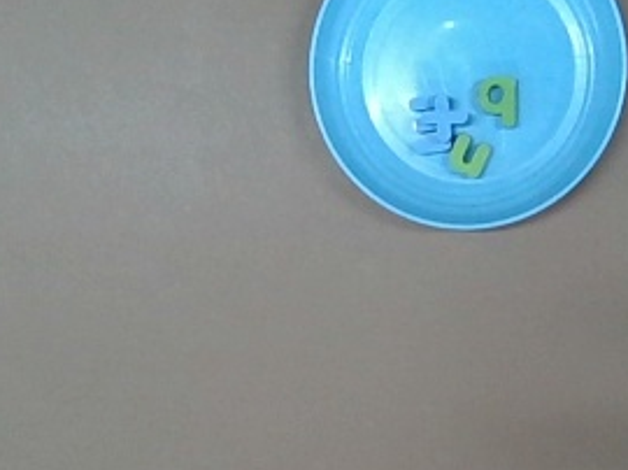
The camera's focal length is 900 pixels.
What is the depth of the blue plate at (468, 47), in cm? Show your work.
Physical span ≈ 19.9 cm
Edge pixels: (310, 67), (626, 67)
Apparent span = 626 - 310 = 316 px
Distance = focal length * physical span / apparent span = 900 * 19.9 / 316 = 56.7 cm
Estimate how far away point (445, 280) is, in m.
0.609
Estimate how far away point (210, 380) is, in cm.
63.0
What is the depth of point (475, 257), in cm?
60.5
